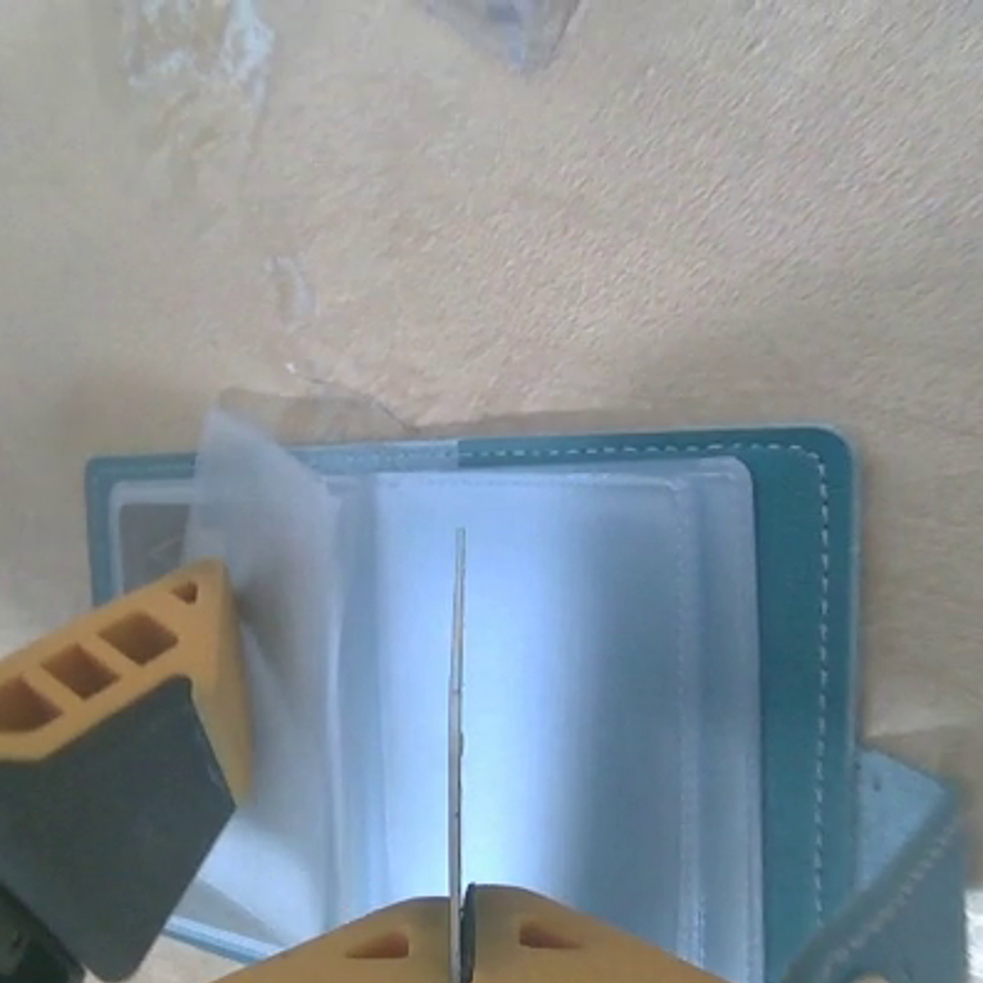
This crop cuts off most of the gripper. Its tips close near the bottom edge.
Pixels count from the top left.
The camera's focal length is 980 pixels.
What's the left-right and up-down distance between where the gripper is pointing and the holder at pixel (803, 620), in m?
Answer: right by 0.043; up by 0.012
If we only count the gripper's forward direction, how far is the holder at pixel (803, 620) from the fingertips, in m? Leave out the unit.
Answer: 0.042
